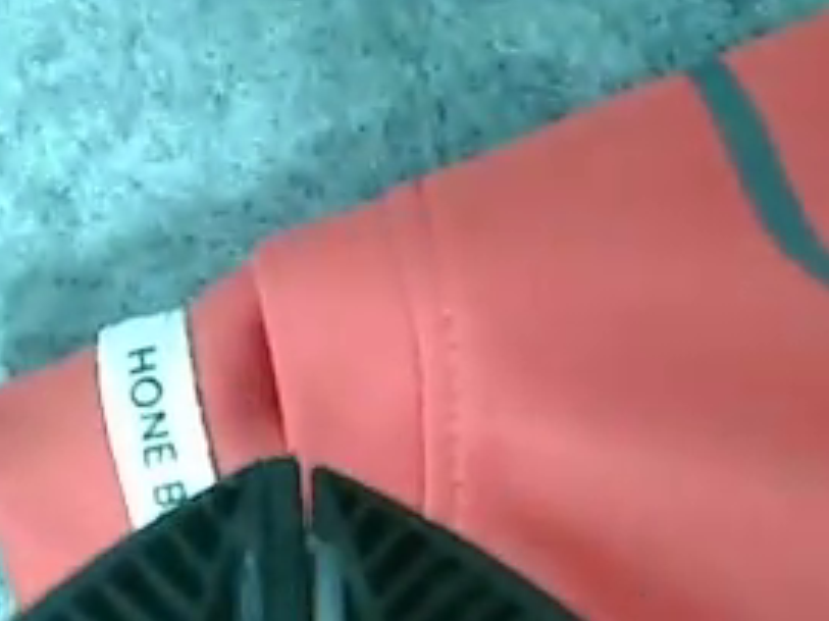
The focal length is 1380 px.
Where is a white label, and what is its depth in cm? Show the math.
Pixel: (154, 420)
Opposite edges: (108, 428), (201, 409)
Span in the image = √((201 − 108)² + (428 − 409)²) = 95 px
Physical span ≈ 1.0 cm
Depth = focal length × physical span / span in the image = 1380 × 1.0 / 95 = 14.5 cm
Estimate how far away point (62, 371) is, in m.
0.15
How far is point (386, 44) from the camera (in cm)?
15.9
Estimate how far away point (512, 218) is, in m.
0.15
